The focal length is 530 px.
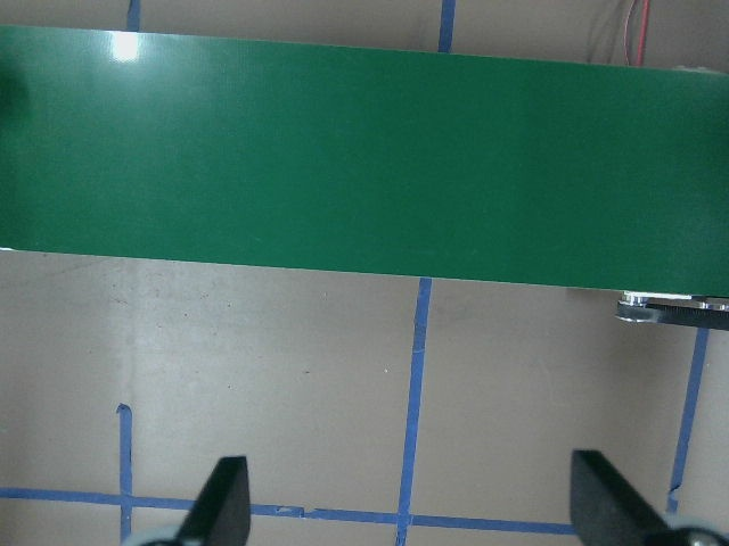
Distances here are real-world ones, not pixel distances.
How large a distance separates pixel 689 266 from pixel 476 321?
15.7cm

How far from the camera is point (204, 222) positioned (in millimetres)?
354

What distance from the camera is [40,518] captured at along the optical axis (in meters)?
0.462

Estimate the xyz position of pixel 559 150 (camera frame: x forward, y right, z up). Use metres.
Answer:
(0.346, 0.127, 0.081)

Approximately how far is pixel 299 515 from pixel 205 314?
196mm

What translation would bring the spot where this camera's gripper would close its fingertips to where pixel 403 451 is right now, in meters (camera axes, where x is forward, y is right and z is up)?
(0.295, 0.020, -0.095)

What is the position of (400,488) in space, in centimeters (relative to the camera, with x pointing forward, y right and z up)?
(46.0, 3.0, -18.7)

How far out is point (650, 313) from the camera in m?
0.386

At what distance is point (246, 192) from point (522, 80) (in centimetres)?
19.3

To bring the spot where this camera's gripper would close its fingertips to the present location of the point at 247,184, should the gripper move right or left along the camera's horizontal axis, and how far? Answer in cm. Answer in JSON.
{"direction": "left", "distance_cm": 9.1}

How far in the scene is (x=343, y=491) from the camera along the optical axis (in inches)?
18.13

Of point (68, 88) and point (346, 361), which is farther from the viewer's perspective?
point (346, 361)

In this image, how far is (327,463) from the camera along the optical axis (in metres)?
0.456

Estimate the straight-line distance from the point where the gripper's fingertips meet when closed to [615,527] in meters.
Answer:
0.061

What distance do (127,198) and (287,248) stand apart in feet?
0.367

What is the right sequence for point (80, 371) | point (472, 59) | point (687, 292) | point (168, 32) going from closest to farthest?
point (472, 59) < point (687, 292) < point (168, 32) < point (80, 371)

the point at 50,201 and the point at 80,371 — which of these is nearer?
the point at 50,201

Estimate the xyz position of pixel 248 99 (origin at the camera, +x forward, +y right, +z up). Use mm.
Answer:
(343, -76, 114)

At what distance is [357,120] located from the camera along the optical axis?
34.4 centimetres

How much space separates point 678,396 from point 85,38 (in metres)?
0.526

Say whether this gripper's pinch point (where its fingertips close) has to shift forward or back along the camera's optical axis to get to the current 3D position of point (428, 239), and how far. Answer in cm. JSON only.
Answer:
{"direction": "forward", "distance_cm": 19.5}

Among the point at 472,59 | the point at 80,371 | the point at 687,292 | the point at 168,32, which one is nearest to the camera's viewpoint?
the point at 472,59

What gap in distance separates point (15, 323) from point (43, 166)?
0.528ft

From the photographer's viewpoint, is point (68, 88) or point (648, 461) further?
point (648, 461)

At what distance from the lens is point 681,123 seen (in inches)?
13.51

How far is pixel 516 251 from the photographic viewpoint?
0.355 meters

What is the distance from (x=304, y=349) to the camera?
0.441 metres
